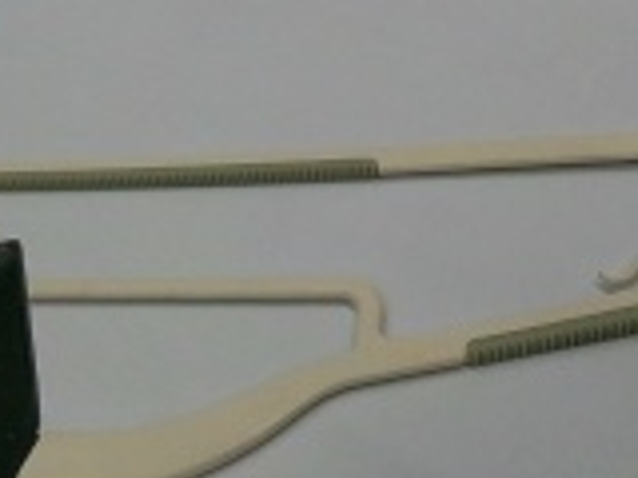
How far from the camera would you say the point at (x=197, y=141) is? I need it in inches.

11.8 in

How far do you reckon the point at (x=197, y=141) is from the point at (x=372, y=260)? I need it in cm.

8.7 cm

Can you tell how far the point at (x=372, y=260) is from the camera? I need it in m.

0.248 m

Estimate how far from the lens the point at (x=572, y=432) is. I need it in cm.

20.0 cm

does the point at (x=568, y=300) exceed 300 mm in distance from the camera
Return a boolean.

false

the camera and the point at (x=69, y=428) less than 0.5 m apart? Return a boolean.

true

